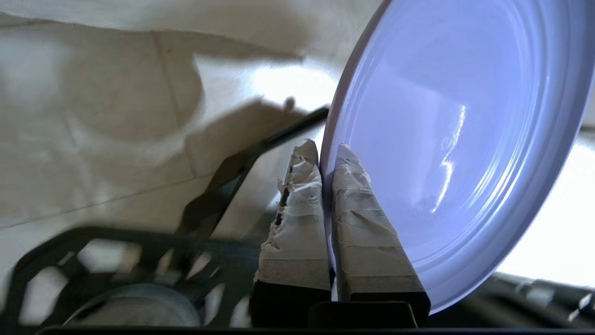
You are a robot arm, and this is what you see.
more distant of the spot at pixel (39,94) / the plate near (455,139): spot at pixel (39,94)
